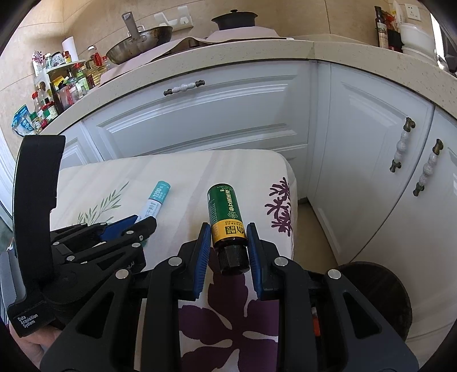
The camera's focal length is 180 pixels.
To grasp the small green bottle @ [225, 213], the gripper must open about 22 millimetres.
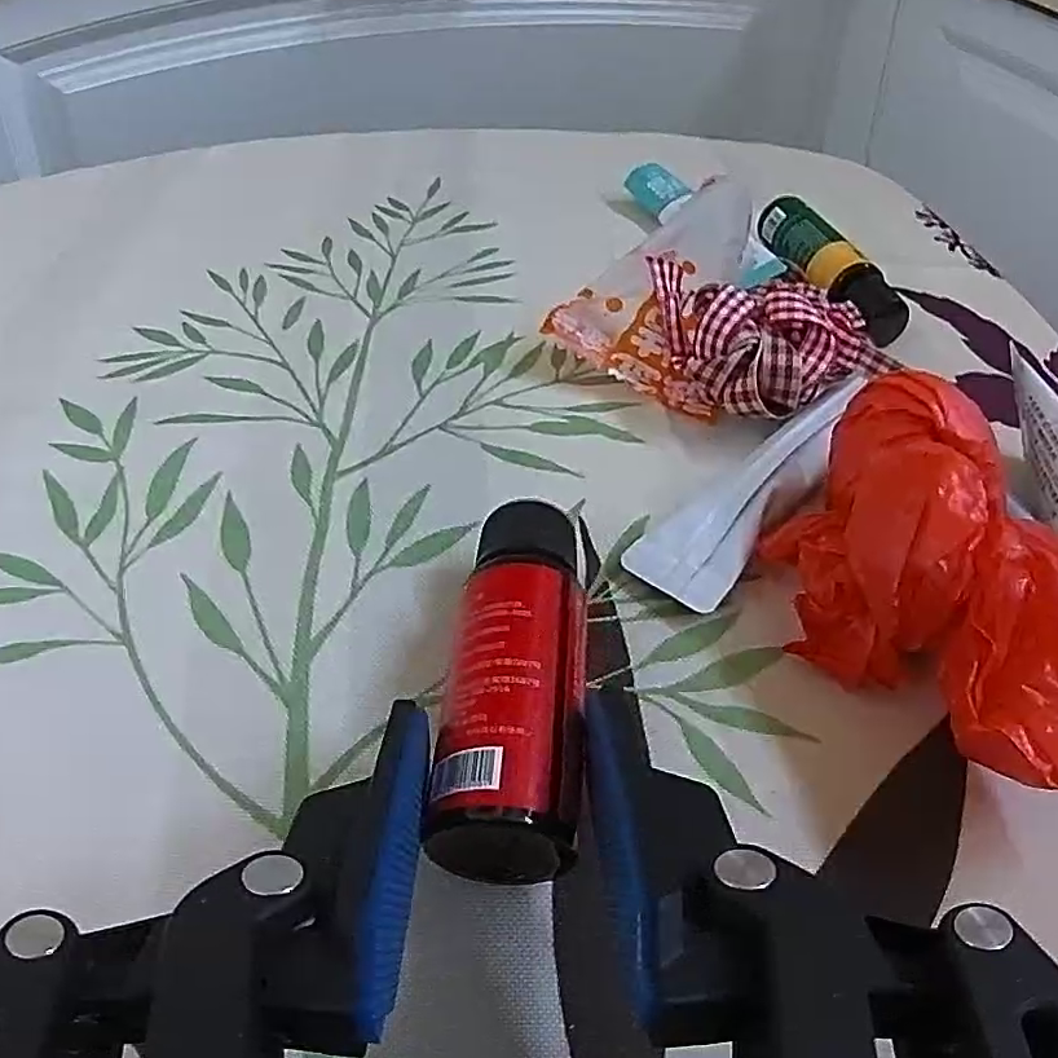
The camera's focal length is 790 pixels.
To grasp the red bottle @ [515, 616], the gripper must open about 22 millimetres.
